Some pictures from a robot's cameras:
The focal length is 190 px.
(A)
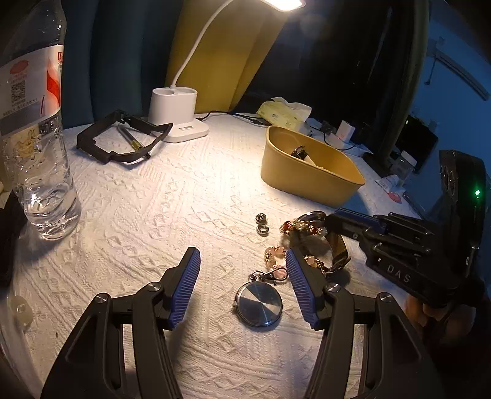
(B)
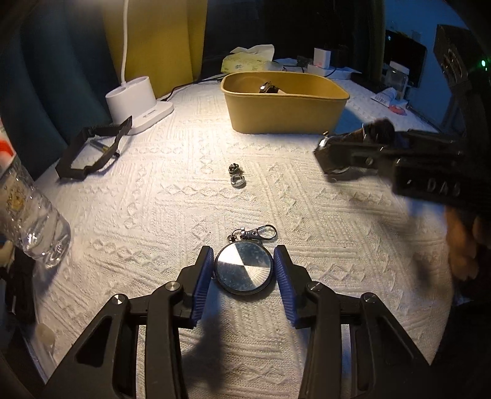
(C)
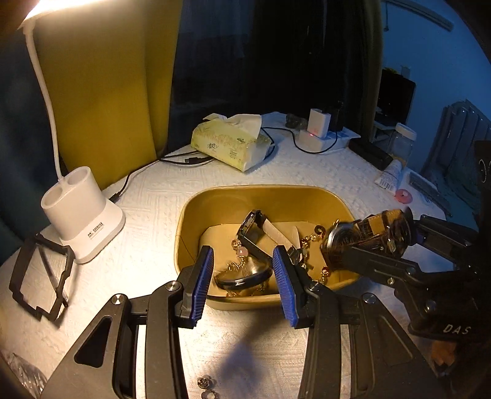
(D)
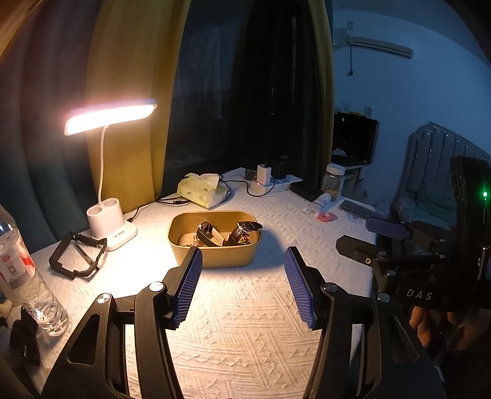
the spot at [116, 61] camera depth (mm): 258
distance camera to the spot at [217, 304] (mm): 249
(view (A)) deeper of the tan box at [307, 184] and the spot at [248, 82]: spot at [248, 82]
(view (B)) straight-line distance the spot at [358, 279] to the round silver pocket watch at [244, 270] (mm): 83
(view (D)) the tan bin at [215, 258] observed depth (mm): 300
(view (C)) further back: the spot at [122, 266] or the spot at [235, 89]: spot at [235, 89]
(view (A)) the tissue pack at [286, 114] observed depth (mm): 402
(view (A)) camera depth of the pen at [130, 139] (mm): 247
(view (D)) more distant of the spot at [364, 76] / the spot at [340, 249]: spot at [364, 76]
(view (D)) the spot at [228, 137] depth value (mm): 1233
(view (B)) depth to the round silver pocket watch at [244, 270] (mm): 113
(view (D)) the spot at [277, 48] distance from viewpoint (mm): 882
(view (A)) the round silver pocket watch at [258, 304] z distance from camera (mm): 128
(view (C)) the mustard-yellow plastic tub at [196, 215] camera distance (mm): 186
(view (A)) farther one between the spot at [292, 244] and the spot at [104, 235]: spot at [292, 244]
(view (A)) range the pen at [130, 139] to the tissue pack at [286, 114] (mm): 333
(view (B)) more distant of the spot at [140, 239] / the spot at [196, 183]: spot at [196, 183]
